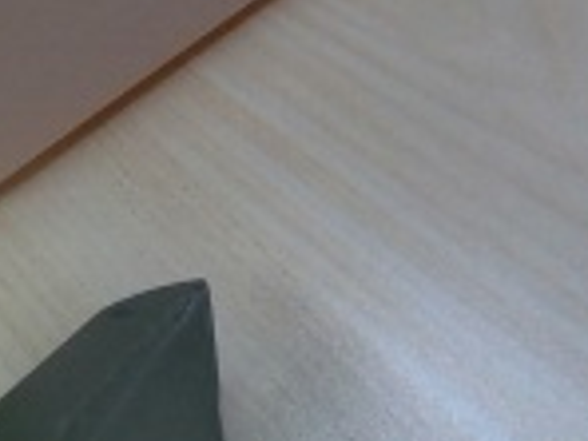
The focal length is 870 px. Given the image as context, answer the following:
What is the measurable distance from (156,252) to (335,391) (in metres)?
0.033

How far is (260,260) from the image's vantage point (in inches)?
4.74

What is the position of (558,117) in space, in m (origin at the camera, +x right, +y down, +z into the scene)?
(0.039, -0.015, 0.124)

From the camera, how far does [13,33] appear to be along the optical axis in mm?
119

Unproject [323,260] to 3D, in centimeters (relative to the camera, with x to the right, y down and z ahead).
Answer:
(0.4, 0.5, 11.8)

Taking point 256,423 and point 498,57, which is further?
point 498,57

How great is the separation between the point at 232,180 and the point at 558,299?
0.162 ft

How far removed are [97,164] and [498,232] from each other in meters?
0.059

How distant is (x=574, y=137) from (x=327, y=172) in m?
0.036

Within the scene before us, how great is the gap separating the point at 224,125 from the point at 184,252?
2.2 cm

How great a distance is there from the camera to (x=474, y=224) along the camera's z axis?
0.117 metres

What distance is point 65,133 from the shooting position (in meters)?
0.135

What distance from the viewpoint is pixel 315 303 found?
0.115 metres

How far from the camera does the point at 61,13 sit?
0.121 m

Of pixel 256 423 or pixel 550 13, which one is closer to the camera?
pixel 256 423

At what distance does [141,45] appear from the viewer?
0.133 meters

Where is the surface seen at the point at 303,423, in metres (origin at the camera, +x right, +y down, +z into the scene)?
(0.001, 0.025, 0.106)

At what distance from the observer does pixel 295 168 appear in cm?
12.8

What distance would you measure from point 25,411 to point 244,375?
44 mm

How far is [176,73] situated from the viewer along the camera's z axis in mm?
142
